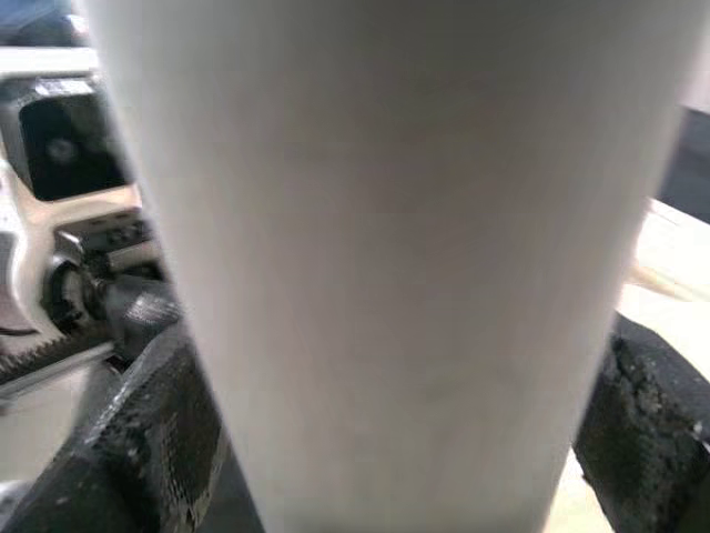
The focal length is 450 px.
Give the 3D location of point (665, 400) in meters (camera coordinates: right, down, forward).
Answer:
(0.041, 0.019, 0.060)

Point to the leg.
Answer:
(389, 244)

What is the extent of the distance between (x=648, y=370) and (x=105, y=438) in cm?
7.5

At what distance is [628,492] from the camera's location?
0.214ft

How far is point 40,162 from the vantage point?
13.7cm

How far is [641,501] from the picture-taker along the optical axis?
64 millimetres

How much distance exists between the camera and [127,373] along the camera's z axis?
2.68 inches

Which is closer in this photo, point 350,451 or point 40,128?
point 350,451

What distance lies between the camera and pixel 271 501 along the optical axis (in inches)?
2.64

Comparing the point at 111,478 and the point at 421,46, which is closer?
the point at 421,46

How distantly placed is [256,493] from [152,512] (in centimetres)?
1.5

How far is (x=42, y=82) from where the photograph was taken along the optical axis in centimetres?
13.3

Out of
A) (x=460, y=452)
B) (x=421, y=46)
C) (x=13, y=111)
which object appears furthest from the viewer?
(x=13, y=111)

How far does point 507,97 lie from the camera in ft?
0.119

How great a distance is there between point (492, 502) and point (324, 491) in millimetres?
23

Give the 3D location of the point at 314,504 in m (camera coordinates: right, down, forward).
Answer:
(-0.006, 0.033, 0.061)

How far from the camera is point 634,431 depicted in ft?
0.211

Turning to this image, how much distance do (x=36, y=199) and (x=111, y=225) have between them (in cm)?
2.4
